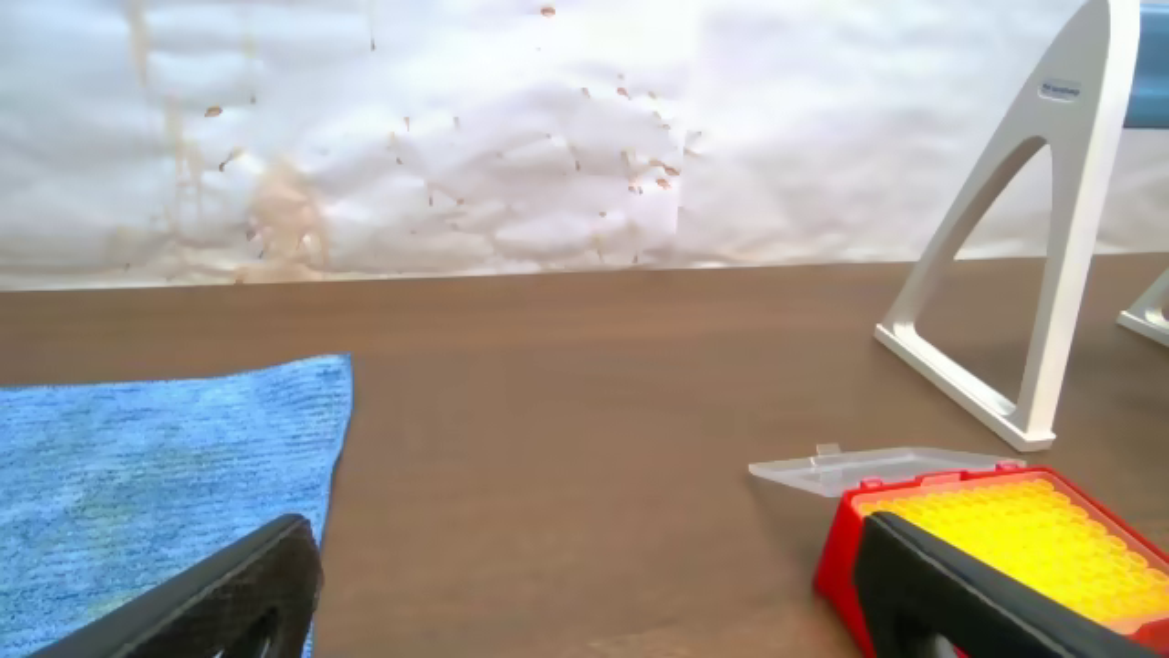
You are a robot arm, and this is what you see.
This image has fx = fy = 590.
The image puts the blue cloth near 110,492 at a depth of 33 centimetres.
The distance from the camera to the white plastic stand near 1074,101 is 36 centimetres.
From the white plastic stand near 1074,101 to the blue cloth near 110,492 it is 61 centimetres.
